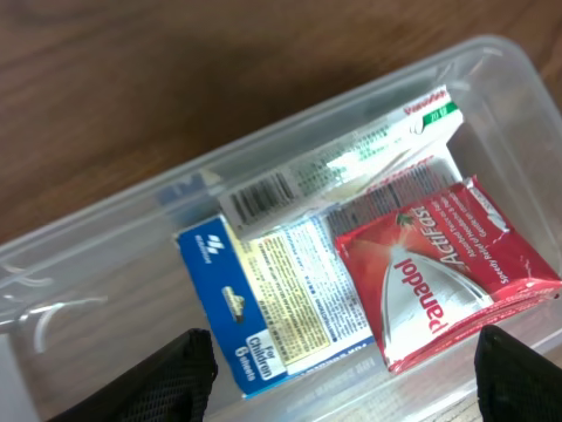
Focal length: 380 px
How far are the fingers' ends from the container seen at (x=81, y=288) (cm)? Roughly 21.6 cm
